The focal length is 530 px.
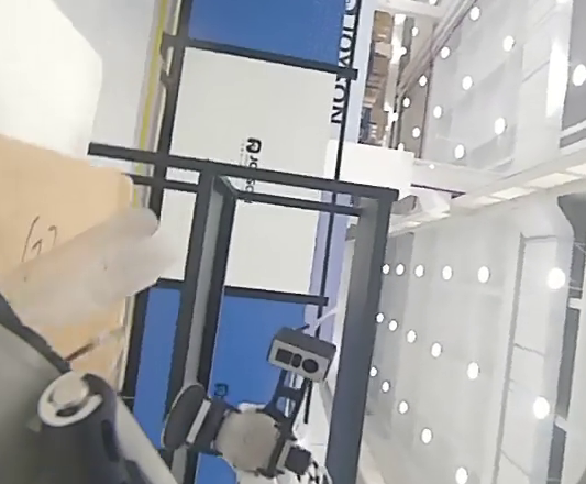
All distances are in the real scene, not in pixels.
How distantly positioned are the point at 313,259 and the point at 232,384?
2.964ft

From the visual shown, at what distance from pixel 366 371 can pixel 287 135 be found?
2.483 metres

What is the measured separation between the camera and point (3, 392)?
0.081 metres

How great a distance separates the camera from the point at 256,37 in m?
3.323

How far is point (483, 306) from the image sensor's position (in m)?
6.120

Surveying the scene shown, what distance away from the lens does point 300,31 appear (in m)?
3.322

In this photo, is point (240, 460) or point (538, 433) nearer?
point (240, 460)

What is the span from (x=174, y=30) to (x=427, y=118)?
353.2cm

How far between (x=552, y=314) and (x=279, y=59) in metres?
4.189

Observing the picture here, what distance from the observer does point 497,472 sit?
18.196 ft

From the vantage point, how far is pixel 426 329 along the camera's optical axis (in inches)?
247.01

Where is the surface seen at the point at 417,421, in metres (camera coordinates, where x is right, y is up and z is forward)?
(1.490, -2.181, 6.198)

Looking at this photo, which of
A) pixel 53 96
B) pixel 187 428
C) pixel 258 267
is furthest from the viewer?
pixel 258 267

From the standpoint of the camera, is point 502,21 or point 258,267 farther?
point 502,21

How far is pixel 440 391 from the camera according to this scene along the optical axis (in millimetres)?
6200

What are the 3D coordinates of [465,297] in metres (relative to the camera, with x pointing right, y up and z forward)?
(2.084, -0.677, 6.176)

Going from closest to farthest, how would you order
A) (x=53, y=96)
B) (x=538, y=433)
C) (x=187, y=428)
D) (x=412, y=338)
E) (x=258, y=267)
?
(x=187, y=428) < (x=53, y=96) < (x=258, y=267) < (x=538, y=433) < (x=412, y=338)

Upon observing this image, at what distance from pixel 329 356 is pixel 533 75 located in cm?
600.0

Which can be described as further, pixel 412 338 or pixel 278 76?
pixel 412 338

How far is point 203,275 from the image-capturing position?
1199mm

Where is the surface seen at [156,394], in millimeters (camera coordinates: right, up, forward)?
(-810, -913, 3286)

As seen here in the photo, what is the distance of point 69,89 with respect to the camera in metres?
0.695

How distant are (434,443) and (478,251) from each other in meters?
2.397
